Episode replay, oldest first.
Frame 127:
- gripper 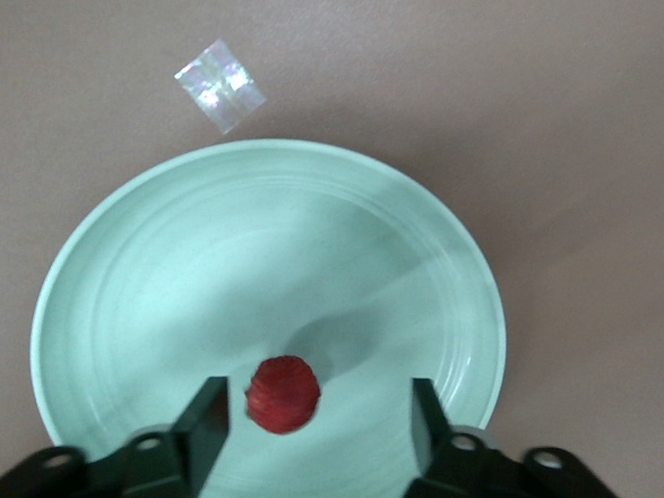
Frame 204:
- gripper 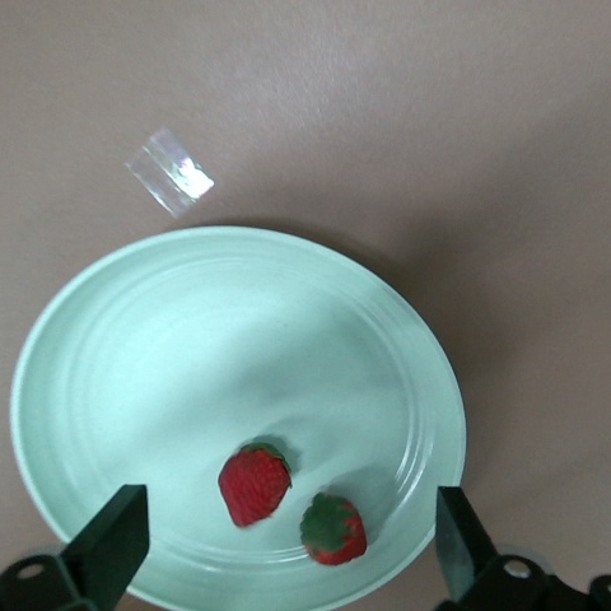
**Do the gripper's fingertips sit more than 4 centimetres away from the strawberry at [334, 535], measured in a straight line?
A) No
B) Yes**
B

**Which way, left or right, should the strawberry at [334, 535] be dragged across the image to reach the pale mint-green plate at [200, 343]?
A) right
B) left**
B

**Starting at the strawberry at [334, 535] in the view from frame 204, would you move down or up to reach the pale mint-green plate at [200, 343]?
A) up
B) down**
A

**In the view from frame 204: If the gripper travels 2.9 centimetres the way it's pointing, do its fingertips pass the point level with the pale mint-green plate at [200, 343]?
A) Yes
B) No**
B

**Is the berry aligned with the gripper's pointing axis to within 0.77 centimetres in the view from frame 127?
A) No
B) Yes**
A

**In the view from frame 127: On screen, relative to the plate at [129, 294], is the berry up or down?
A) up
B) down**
B

